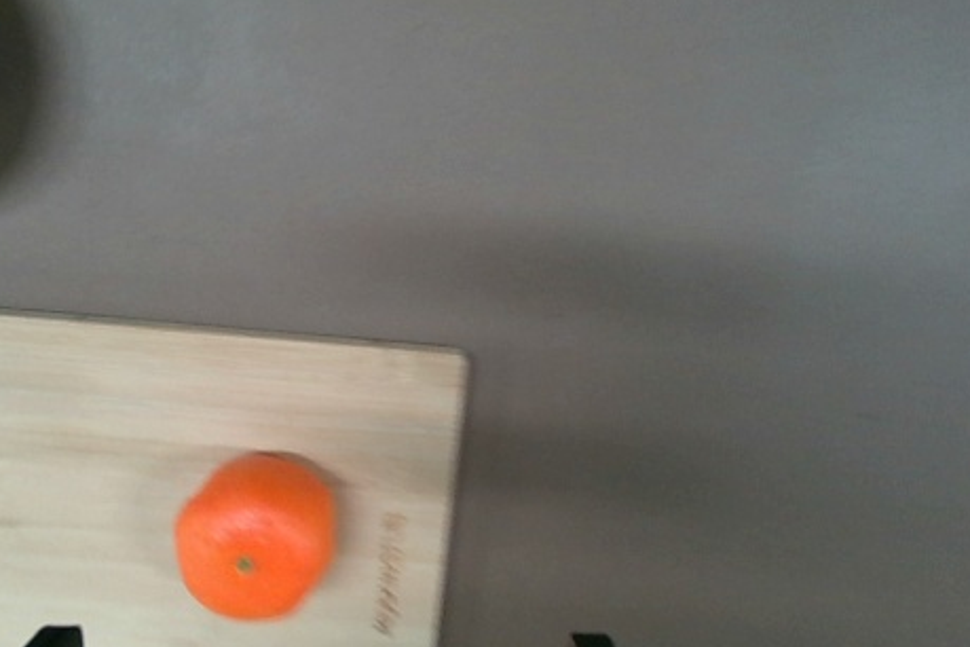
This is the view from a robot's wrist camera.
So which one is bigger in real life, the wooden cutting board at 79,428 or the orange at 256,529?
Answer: The wooden cutting board
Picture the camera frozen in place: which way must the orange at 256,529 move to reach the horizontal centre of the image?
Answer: Right
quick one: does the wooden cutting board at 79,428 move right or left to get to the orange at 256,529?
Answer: Right
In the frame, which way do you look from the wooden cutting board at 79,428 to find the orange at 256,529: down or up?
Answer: Down
